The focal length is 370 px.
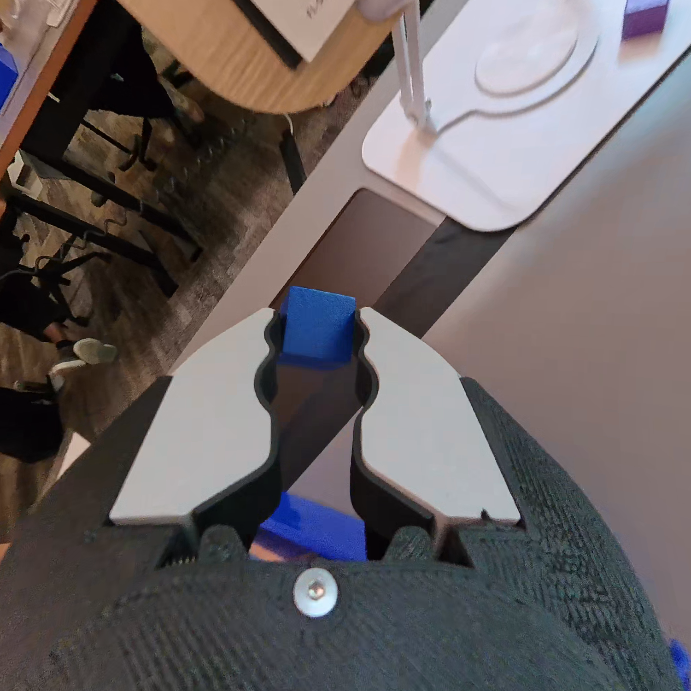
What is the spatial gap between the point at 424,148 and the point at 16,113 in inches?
48.85

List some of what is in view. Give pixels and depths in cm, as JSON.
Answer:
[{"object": "small blue cube", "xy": [318, 325], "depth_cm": 13.1}]

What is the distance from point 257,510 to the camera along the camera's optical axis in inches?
2.84

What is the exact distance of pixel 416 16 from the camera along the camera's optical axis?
18.7 centimetres

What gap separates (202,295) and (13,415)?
1229 mm

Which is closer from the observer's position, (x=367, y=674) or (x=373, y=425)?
(x=367, y=674)

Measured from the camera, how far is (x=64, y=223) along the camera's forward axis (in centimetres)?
141.3

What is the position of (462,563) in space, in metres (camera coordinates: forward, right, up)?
(0.061, 0.018, -0.035)

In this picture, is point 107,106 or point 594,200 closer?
point 594,200

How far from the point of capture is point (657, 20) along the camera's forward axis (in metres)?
0.23

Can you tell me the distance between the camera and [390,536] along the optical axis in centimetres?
7.5

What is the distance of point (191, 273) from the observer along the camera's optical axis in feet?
5.29

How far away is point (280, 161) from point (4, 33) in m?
1.00

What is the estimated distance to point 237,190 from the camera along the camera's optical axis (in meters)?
1.58

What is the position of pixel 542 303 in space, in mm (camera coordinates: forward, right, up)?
(234, 118, 25)

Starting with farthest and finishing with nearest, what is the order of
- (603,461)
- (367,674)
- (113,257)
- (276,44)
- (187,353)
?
(113,257), (187,353), (603,461), (276,44), (367,674)

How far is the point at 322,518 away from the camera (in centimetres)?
21.8

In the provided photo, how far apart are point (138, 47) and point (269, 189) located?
0.78m
